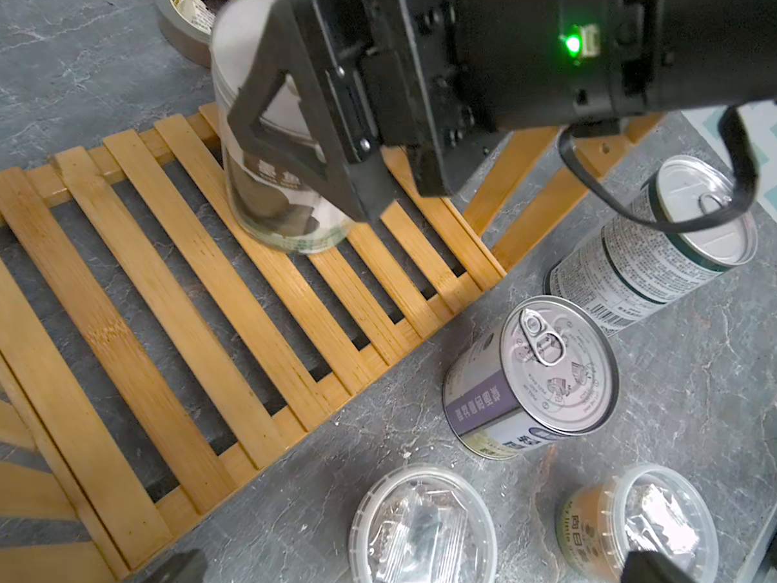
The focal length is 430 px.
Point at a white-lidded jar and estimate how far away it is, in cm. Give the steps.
Location: (422, 526)
Edge pixels: (349, 544), (496, 561)
Span in the image = √((496 − 349)² + (561 − 544)²) = 148 px
Actual span ≈ 7.0 cm
Depth = focal length × actual span ÷ span in the image = 430 × 7.0 ÷ 148 = 20.3 cm
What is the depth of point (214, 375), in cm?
23.8
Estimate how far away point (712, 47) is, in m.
0.110
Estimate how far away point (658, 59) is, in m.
0.117
